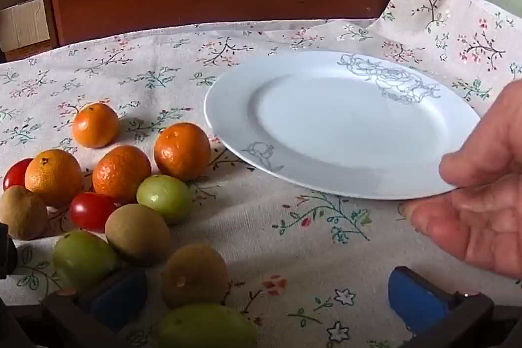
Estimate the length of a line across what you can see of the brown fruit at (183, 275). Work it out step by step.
Physical size ~ 2.7 cm
Endpoints: (159, 279), (227, 270)
Apparent size = sqrt((227 - 159)**2 + (279 - 270)**2) = 69 px
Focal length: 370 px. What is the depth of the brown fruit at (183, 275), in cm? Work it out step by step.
Distance from the camera = focal length * physical size / apparent size = 370 * 2.7 / 69 = 14.5 cm
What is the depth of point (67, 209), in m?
0.184
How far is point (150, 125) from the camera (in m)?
0.255
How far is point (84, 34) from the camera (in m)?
0.368
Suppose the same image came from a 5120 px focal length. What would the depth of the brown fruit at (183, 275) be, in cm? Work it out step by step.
Distance from the camera = focal length * physical size / apparent size = 5120 * 2.7 / 69 = 200.3 cm
